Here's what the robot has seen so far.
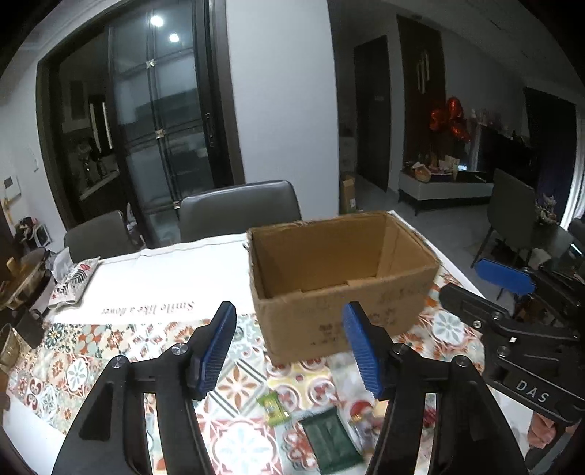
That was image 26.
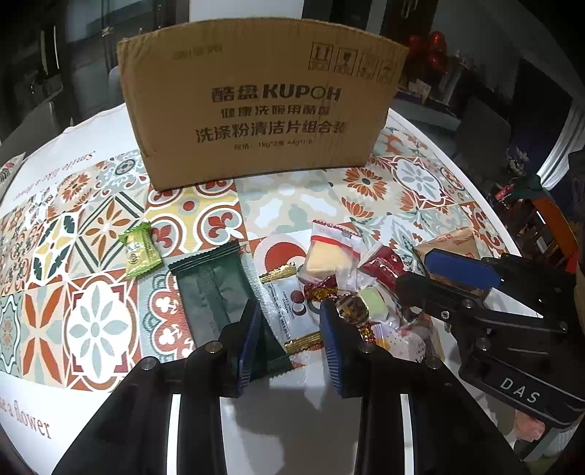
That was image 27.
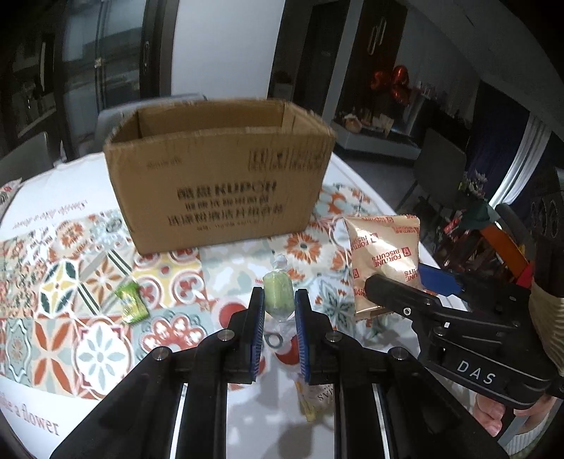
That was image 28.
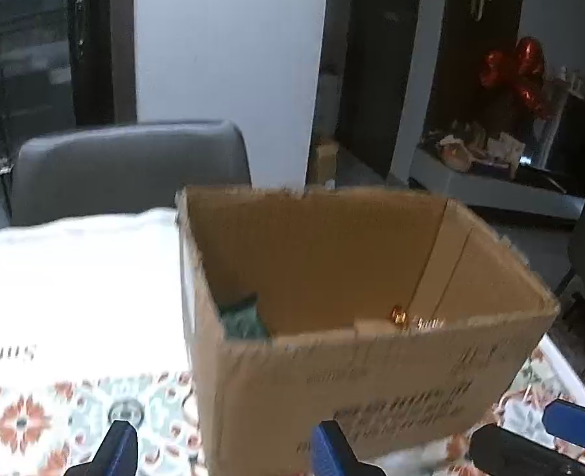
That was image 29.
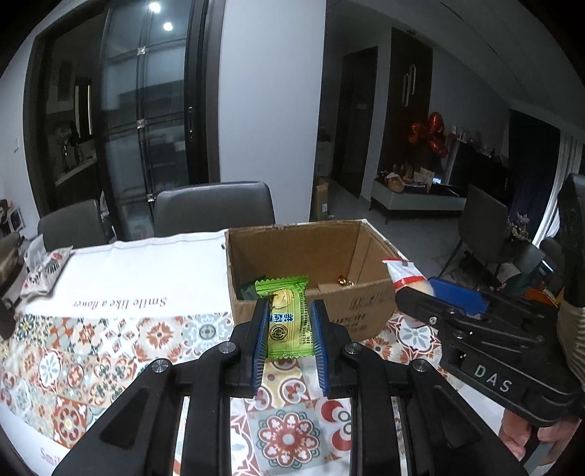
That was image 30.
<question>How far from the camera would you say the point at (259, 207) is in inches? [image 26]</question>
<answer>25.7 inches</answer>
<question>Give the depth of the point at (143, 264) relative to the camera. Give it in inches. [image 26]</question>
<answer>21.4 inches</answer>
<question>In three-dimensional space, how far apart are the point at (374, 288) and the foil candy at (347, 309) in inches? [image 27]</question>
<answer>1.2 inches</answer>
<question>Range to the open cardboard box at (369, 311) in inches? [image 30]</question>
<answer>11.1 inches</answer>
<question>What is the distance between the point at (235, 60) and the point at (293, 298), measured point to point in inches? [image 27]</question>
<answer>6.6 inches</answer>
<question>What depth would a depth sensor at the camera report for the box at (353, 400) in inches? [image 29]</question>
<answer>7.7 inches</answer>
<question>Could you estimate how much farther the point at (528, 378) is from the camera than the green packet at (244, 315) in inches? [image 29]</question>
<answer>3.0 inches</answer>
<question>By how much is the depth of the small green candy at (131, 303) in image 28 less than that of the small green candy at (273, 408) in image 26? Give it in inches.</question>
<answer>2.1 inches</answer>
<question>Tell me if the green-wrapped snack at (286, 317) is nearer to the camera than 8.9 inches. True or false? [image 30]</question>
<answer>true</answer>
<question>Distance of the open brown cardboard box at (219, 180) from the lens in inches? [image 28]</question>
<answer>7.7 inches</answer>
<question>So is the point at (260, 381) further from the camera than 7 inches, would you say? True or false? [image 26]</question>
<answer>true</answer>
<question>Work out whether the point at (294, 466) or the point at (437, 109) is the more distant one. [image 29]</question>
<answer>the point at (437, 109)</answer>
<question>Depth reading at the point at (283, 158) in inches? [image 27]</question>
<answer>7.9 inches</answer>
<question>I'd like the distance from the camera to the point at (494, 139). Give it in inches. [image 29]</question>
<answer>95.8 inches</answer>
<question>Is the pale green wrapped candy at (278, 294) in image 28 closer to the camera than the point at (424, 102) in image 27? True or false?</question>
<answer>true</answer>
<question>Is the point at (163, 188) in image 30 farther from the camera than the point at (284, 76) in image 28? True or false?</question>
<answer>false</answer>
